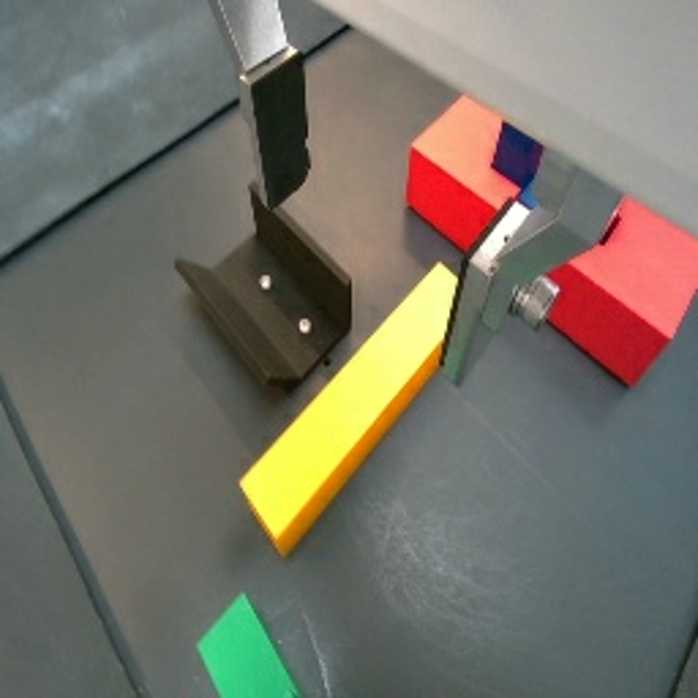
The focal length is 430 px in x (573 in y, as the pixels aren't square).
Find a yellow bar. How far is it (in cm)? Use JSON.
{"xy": [314, 459], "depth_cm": 27.3}
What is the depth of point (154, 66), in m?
0.451
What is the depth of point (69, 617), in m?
0.253
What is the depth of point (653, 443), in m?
0.316
